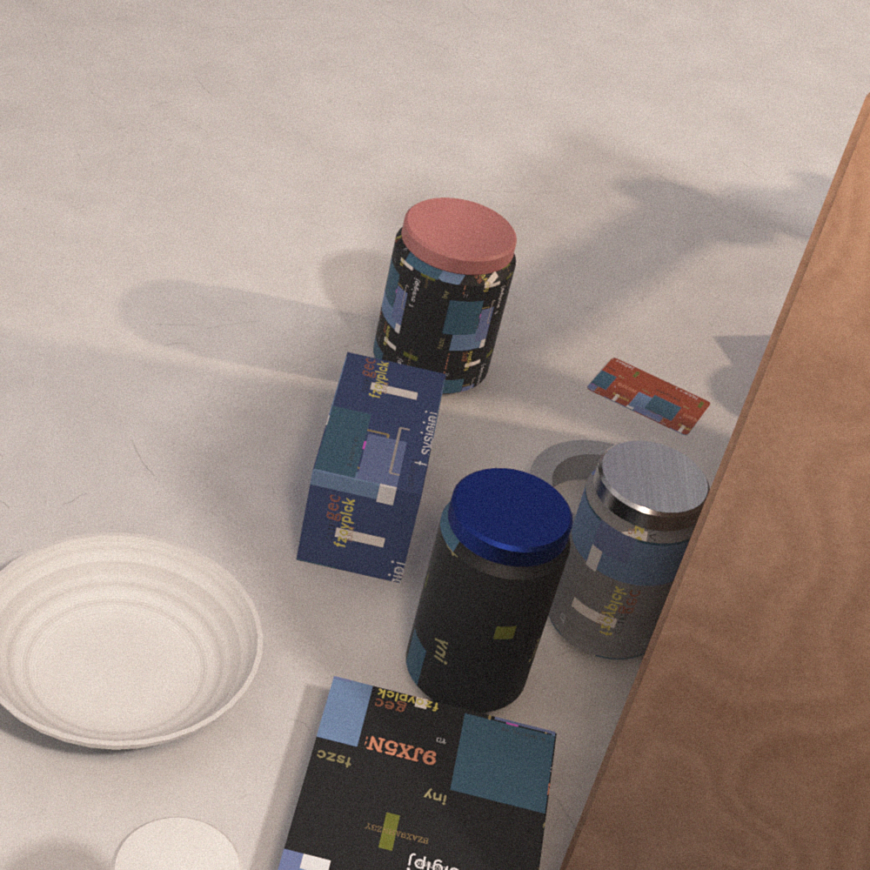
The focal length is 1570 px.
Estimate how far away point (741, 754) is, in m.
0.66
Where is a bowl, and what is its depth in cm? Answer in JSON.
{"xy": [123, 640], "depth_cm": 91.7}
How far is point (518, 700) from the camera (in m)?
0.94
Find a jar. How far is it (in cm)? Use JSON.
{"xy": [627, 547], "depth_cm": 92.2}
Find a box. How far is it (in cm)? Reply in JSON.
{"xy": [371, 468], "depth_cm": 96.4}
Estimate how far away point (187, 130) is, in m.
1.40
